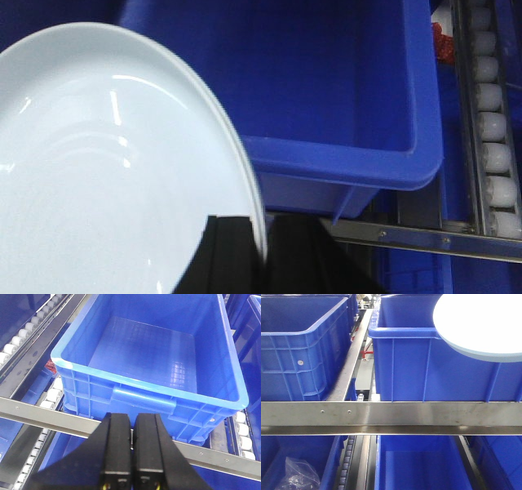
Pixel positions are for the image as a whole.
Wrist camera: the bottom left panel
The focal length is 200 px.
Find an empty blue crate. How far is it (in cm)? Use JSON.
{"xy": [151, 350], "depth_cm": 59.4}
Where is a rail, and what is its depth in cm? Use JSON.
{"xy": [36, 414], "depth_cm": 42.4}
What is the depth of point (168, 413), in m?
0.327
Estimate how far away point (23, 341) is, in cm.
54.4
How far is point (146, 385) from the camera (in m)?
0.304
